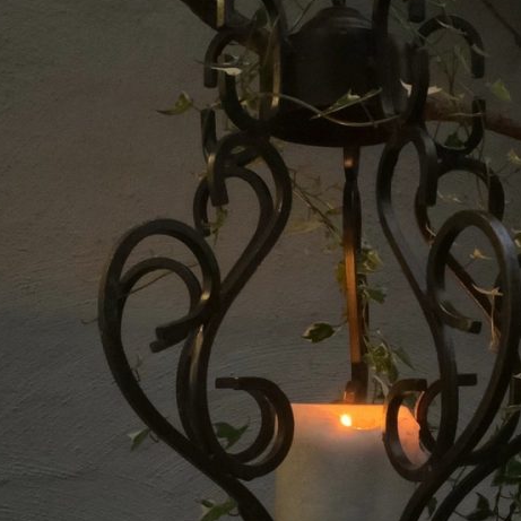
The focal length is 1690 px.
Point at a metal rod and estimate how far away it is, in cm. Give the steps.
Location: (353, 283)
Endpoints: (348, 146), (358, 401)
Apparent size = √((358 − 348)² + (401 − 146)²) = 255 px
Real size ≈ 17.5 cm
Depth = focal length × real size ÷ apparent size = 1690 × 17.5 ÷ 255 = 116.0 cm
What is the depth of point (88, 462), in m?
1.490
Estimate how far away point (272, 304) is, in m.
1.595
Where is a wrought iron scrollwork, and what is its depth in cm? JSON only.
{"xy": [196, 393], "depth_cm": 102.4}
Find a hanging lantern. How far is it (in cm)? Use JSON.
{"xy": [346, 444], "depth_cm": 106.6}
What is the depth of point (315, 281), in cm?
161.7
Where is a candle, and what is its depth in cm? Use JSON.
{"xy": [343, 480], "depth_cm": 106.0}
